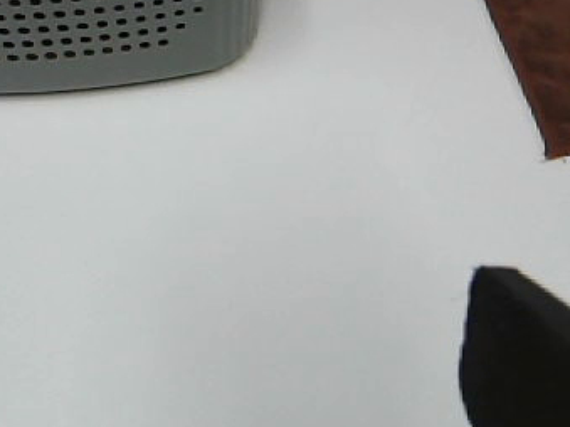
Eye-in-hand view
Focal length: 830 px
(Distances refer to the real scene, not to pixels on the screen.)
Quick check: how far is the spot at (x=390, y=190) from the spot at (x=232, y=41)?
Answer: 4.8 in
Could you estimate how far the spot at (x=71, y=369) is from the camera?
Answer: 15.0 in
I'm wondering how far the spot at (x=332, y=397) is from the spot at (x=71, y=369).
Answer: 4.6 in
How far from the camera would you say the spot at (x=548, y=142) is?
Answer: 18.1 in
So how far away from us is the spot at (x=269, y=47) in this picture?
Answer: 19.5 in
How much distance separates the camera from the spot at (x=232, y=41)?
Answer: 18.2 in
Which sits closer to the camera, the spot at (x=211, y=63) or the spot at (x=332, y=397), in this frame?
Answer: the spot at (x=332, y=397)
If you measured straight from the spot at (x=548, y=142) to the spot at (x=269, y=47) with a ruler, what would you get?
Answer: 6.5 in
